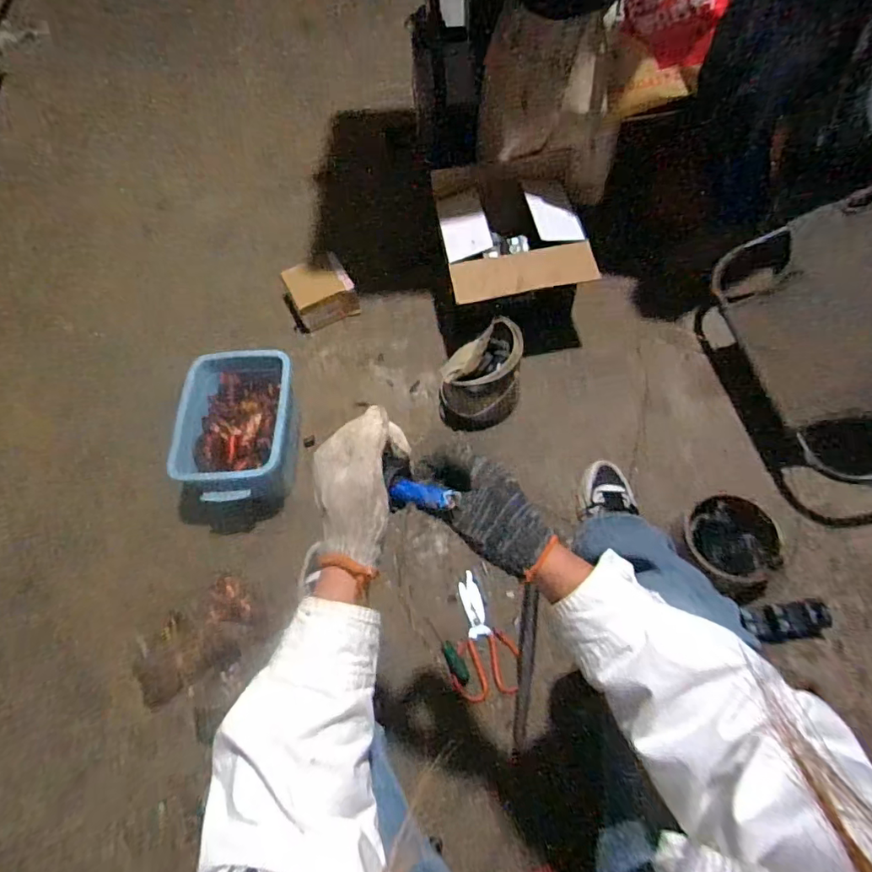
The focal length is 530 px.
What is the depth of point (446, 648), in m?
0.880
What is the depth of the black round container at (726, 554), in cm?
88.3
